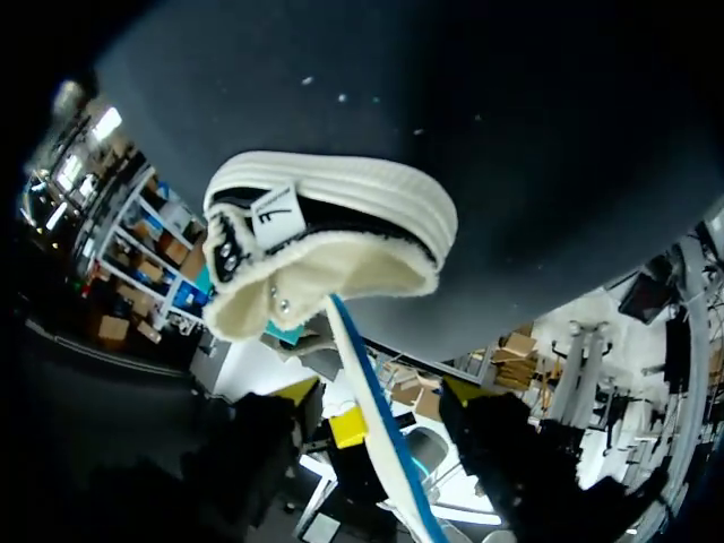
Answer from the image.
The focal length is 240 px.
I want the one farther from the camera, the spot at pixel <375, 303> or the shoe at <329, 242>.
The spot at pixel <375, 303>.
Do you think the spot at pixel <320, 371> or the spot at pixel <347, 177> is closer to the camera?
The spot at pixel <347, 177>.
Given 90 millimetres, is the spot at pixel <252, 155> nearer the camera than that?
No.
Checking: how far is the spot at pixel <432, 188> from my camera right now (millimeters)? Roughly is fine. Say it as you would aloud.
One hundred eighteen millimetres.
